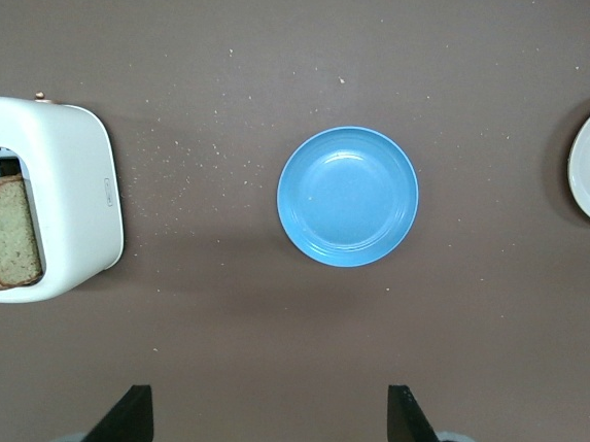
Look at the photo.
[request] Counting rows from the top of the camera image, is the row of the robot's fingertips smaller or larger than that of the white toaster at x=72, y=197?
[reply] Larger.
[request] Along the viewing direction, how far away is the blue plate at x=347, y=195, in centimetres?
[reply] 57.7 cm.
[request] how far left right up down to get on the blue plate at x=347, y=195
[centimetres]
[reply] Right by 8.2 cm, up by 9.4 cm.
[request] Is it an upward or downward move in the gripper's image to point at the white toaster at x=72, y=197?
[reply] Up.
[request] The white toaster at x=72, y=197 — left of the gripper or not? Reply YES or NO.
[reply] YES.
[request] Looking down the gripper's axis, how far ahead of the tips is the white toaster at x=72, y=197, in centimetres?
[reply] 29.2 cm.
